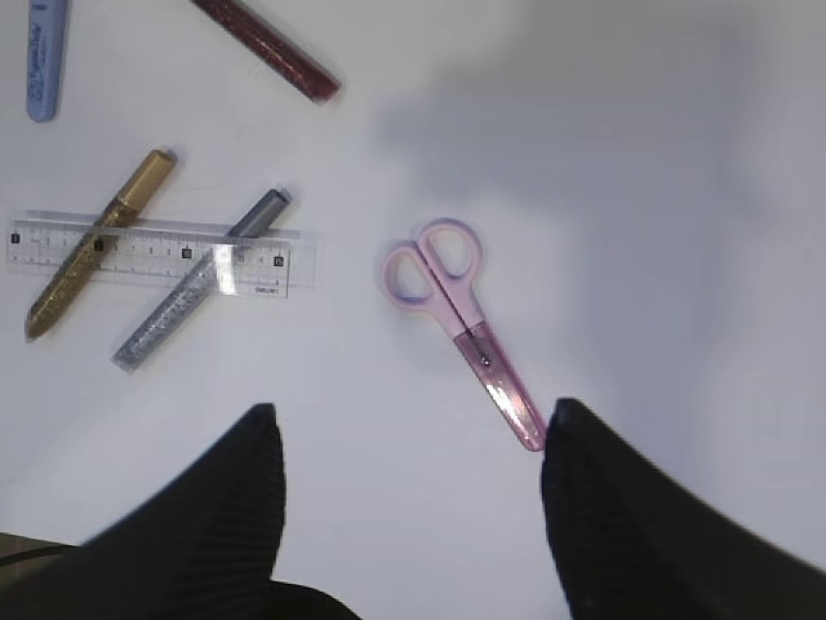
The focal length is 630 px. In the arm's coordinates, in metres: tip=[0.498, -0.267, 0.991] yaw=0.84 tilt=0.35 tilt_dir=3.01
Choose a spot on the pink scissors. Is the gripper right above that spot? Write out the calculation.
Pink scissors: at (458, 310)
Spot straight below the gripper: (483, 282)
Offset right in the picture ≈ -0.011 m
Offset up in the picture ≈ -0.014 m
Picture right, in the arm's axes = (cos(yaw), sin(yaw)) = (cos(0.84), sin(0.84)) = (0.667, 0.745)
Picture up, in the arm's axes = (-sin(yaw), cos(yaw)) = (-0.745, 0.667)
Move = offset right × picture right + offset up × picture up = -0.011 × (0.667, 0.745) + (-0.014) × (-0.745, 0.667) = (0.003, -0.018) m
Goal = tip + move = (0.498, -0.267) + (0.003, -0.018) = (0.501, -0.285) m
Length of the move = √(0.003² + (-0.018)²) = 0.018 m
Lined up (within 0.02 m)? 0.018 < 0.02, so yes
